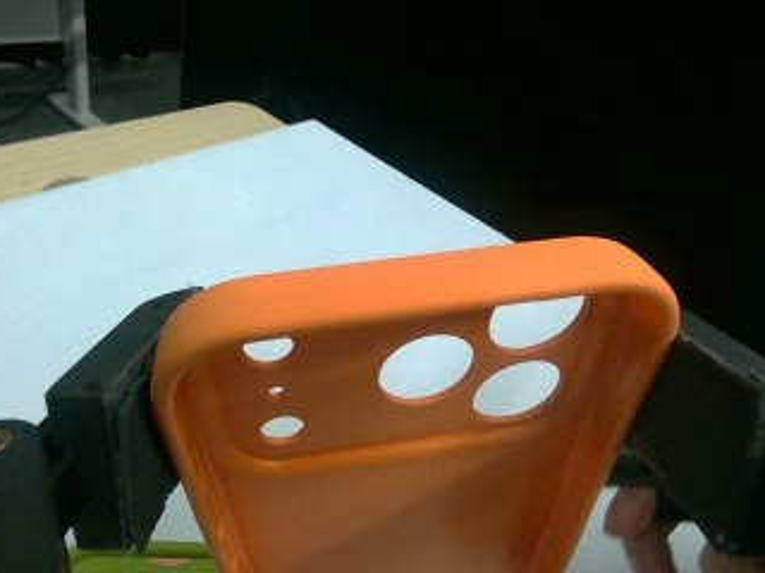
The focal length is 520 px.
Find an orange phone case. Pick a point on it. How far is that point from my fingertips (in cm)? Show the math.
Where the fingertips would meet: pixel (402, 321), depth ≈ 11.4 cm
Orange phone case: pixel (357, 471), depth ≈ 9.2 cm
Ahead = object depth - fingertip depth = 9.2 - 11.4 = -2.2 cm
Right of the fingertips ≈ -1.0 cm
Down from the fingertips ≈ 2.5 cm
Total distance = sqrt(ahead^2 + right^2 + down^2) = sqrt((-2.2)^2 + (-1.0)^2 + 2.5^2) = 3.5 cm
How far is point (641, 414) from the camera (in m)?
0.086
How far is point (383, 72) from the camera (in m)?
1.222
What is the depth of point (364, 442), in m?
0.091
